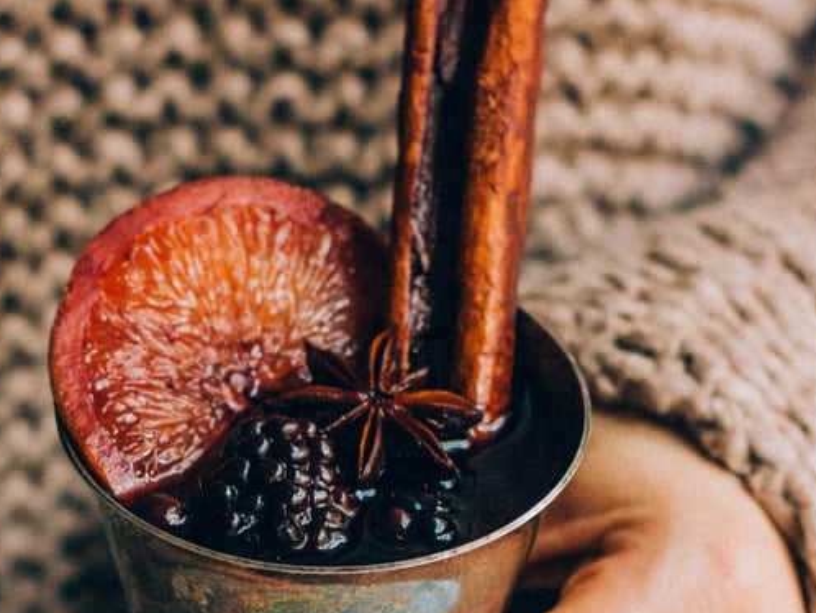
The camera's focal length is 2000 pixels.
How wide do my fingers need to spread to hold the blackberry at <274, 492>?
Approx. 0.8in
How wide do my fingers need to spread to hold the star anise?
Approx. 0.9in
